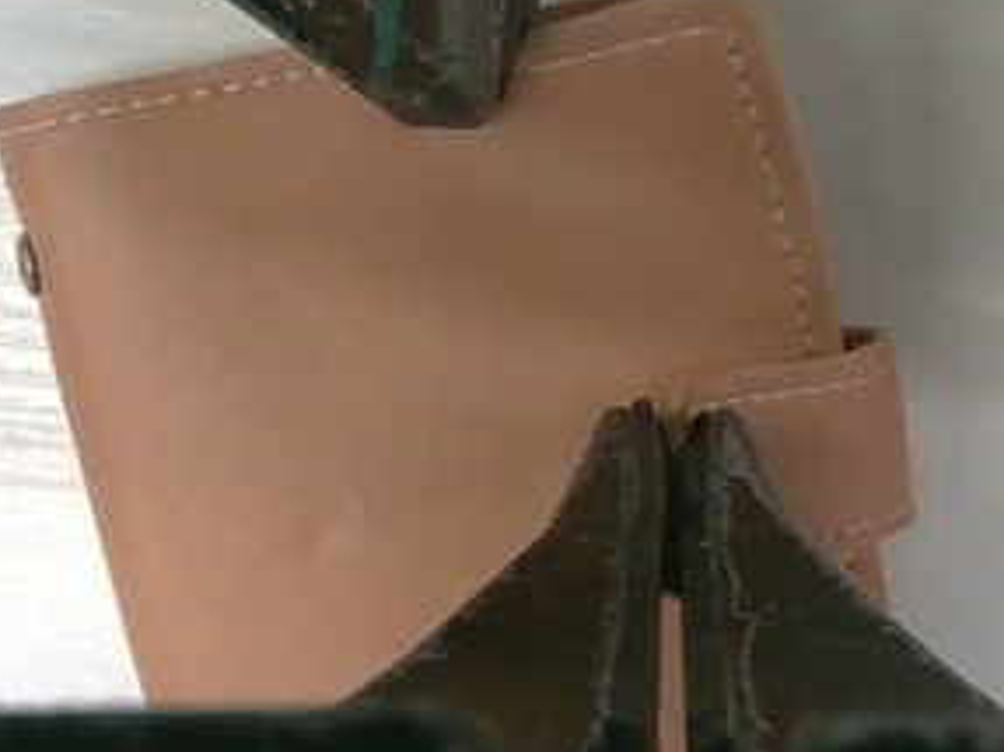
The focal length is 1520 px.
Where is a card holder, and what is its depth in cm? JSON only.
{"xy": [365, 299], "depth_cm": 15.0}
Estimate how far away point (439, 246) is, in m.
0.150
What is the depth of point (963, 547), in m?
0.177
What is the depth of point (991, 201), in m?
0.174
